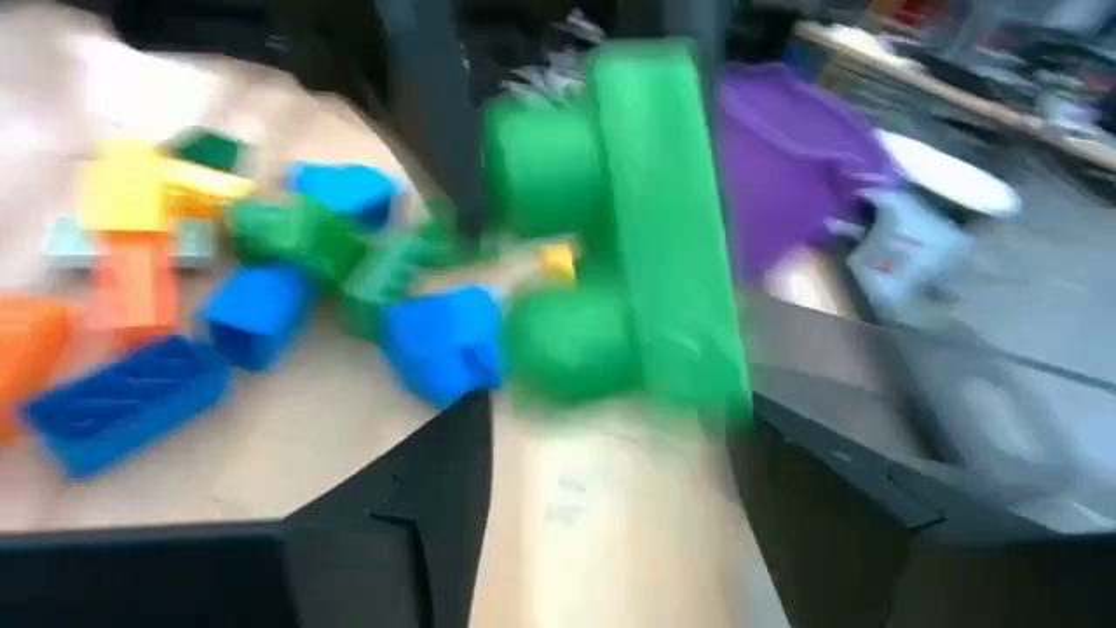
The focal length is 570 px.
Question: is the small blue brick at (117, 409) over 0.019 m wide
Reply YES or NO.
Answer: YES

